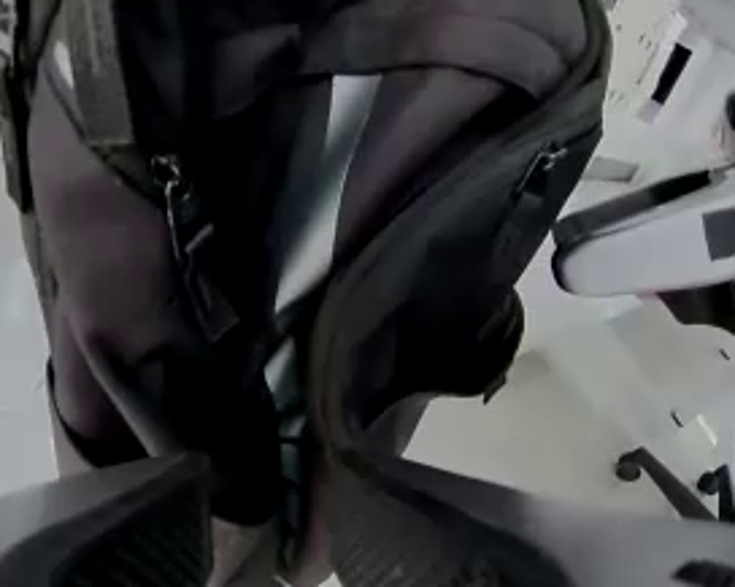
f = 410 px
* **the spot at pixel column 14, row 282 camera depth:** 67.1 centimeters
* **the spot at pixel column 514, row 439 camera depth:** 96.6 centimeters
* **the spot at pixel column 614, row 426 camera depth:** 113.6 centimeters
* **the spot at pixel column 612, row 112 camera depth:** 39.4 centimeters
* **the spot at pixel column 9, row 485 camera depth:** 46.9 centimeters
